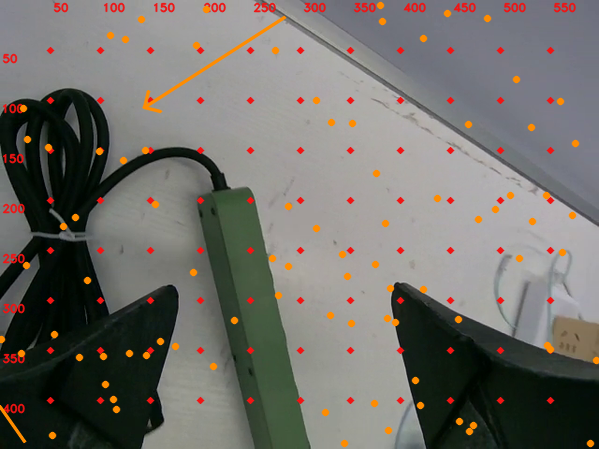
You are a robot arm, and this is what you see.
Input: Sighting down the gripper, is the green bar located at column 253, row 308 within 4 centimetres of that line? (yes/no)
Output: No
